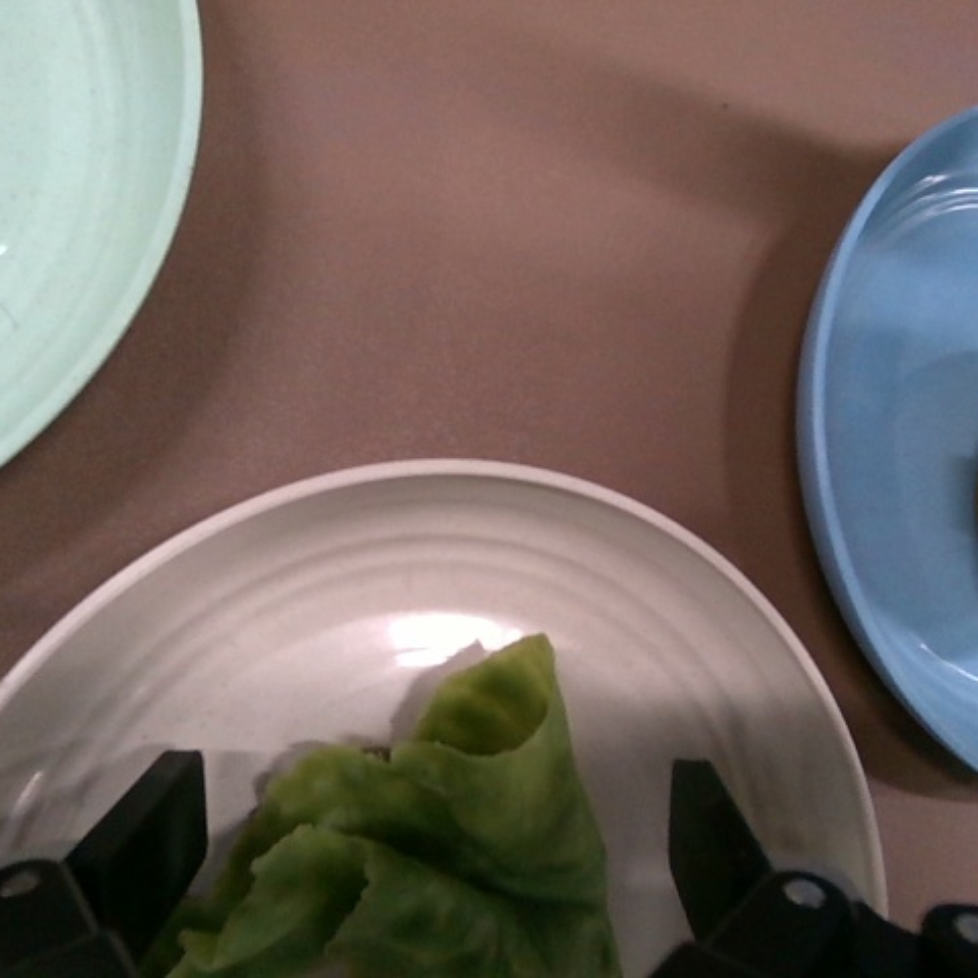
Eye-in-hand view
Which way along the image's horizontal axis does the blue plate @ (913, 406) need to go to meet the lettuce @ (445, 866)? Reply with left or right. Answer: left
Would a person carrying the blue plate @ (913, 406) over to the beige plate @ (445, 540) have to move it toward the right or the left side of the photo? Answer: left
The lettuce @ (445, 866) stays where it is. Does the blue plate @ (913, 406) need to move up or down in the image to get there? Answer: down
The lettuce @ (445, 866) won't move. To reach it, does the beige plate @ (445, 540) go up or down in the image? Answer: down
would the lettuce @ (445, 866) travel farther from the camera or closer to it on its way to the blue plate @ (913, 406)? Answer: farther
